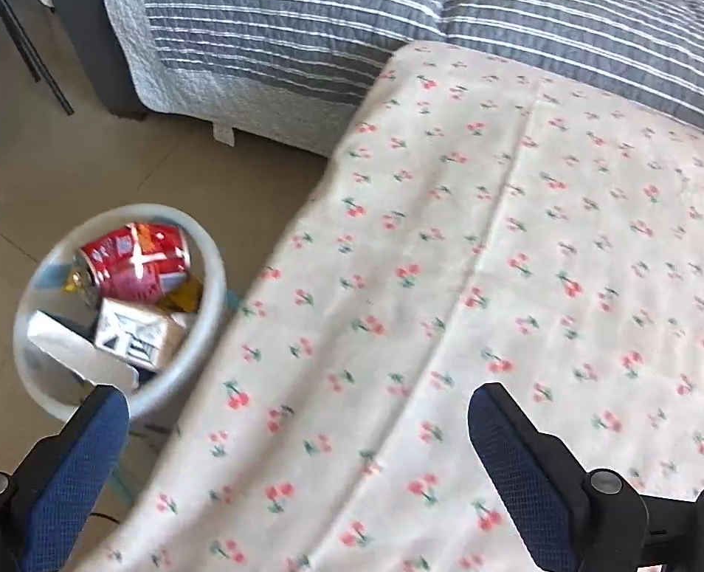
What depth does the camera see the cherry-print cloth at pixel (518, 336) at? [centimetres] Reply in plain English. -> Somewhere near 25.6 cm.
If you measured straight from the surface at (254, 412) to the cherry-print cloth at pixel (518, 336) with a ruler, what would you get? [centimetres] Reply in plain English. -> Around 15.9 cm.
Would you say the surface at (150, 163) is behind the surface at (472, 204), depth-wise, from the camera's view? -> Yep
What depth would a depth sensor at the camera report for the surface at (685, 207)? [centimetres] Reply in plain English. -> Roughly 29.5 cm from the viewpoint.
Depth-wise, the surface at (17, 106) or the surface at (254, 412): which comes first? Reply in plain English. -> the surface at (254, 412)
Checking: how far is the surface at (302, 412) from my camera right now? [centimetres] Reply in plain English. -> That's 24.3 cm.
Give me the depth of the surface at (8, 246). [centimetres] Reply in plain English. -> 73.5 cm.
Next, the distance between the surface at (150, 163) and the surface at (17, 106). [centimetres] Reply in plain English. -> Around 70.2 cm, point to point.
